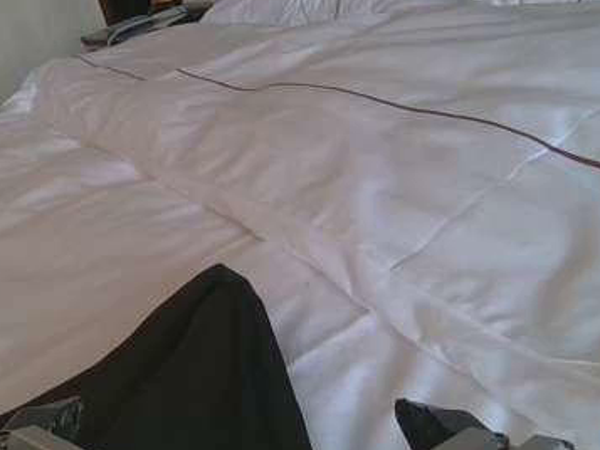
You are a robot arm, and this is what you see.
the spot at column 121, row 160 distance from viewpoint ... 36 inches
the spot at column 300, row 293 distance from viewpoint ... 20 inches
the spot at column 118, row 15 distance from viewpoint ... 138 inches
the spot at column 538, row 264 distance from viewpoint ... 17 inches
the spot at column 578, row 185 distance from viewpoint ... 19 inches
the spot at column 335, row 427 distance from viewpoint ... 15 inches
